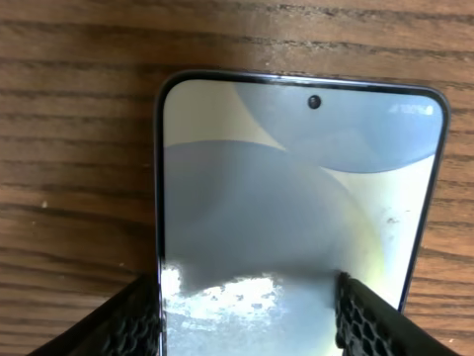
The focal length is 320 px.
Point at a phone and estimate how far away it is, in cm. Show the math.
Position in the image: (298, 157)
Opposite edges: (157, 213), (427, 213)
Size in pixels = 427 - 157 = 270 px
Actual size: about 8.2 cm
Distance = focal length * actual size / size in pixels = 320 * 8.2 / 270 = 9.7 cm
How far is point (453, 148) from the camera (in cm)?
9.7
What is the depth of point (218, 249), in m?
0.10
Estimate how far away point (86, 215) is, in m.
0.09
